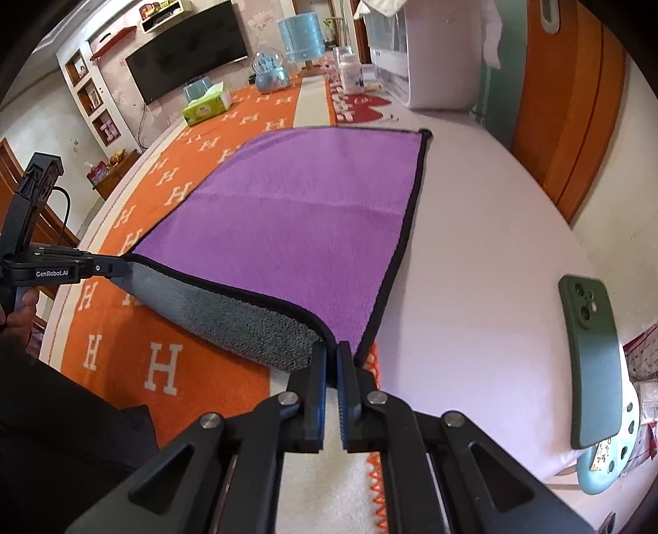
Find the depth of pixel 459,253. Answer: 0.194 m.
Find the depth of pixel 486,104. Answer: 0.339 m.
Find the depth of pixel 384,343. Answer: 0.166 m.
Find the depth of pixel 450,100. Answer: 0.329 m.
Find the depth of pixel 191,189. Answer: 0.323 m.
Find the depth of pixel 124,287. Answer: 0.207 m.
